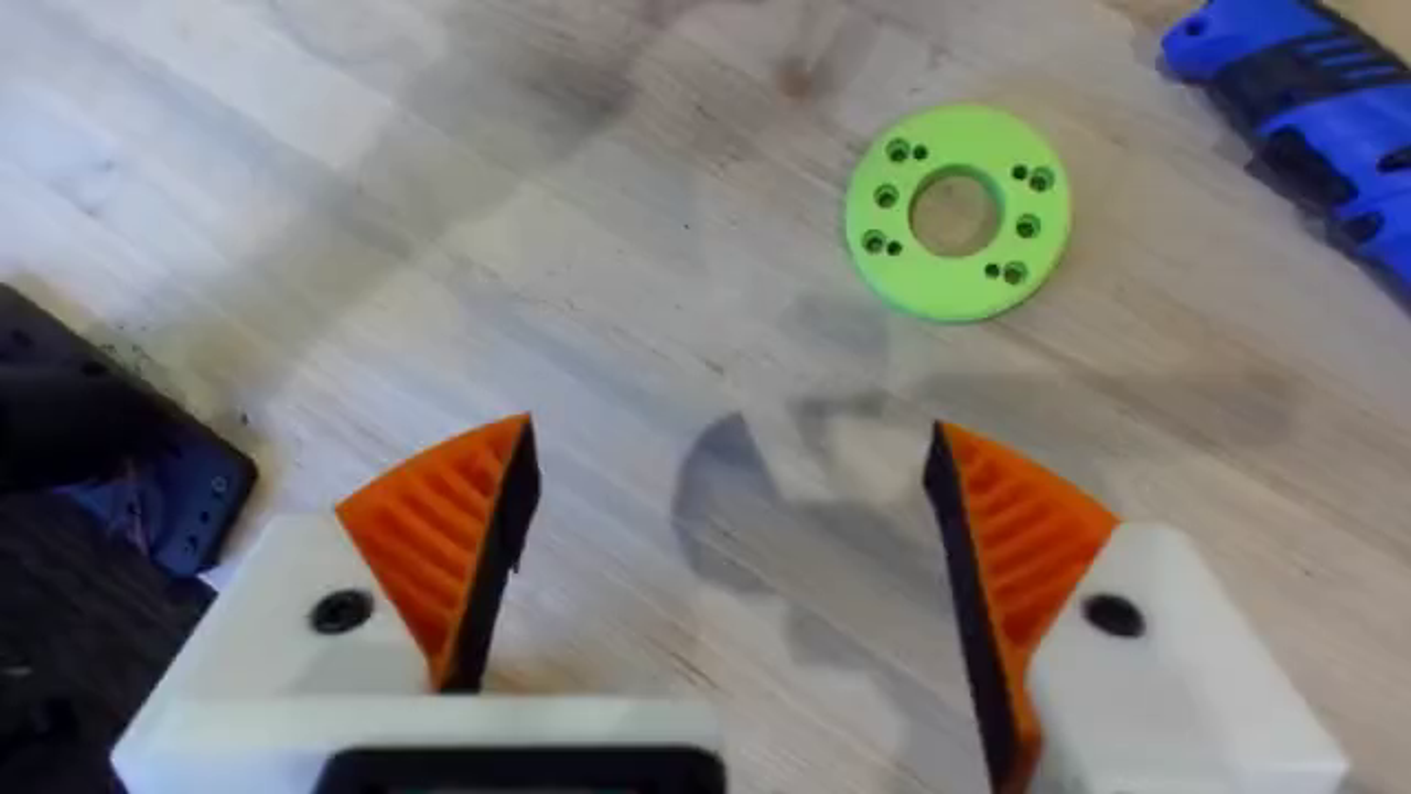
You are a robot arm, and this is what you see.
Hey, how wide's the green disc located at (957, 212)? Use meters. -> 0.089 meters wide.
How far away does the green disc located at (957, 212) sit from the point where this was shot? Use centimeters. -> Depth: 34.5 centimeters.
